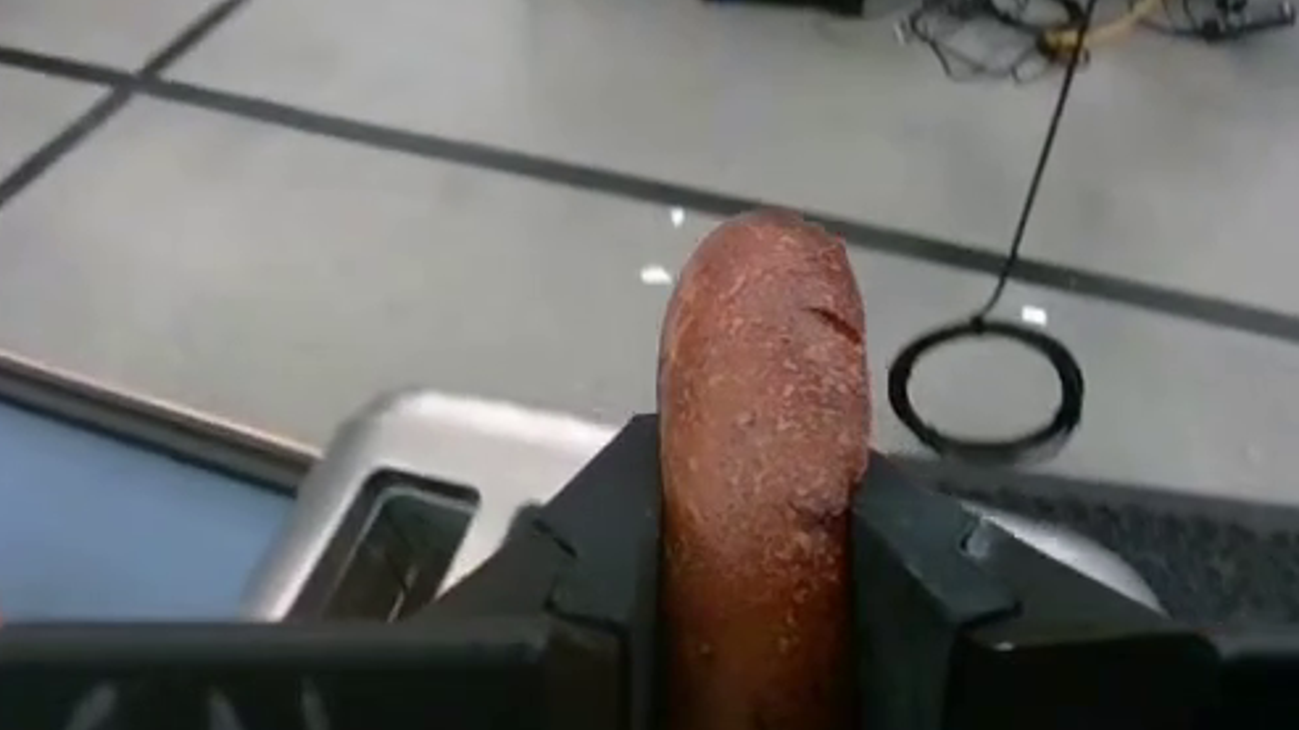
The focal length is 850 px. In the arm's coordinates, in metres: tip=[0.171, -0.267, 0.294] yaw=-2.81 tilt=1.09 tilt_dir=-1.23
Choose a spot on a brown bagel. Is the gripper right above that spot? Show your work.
Brown bagel: at (760, 478)
Where the gripper would land: (722, 440)
Error right in the image ≈ 0.002 m
Error up in the image ≈ -0.018 m
Image right, in the arm's axes = (cos(yaw), sin(yaw)) = (cos(-2.81), sin(-2.81)) = (-0.946, -0.326)
Image up, in the arm's axes = (-sin(yaw), cos(yaw)) = (0.326, -0.946)
Move = error right · image right + error up · image up = 0.002 · (-0.946, -0.326) + (-0.018) · (0.326, -0.946) = (-0.008, 0.016) m
Goal = tip + move = (0.171, -0.267) + (-0.008, 0.016) = (0.163, -0.251) m
Length of the move = √((-0.008)² + 0.016²) = 0.018 m
Lined up (within 0.02 m)? 0.018 < 0.02, so yes
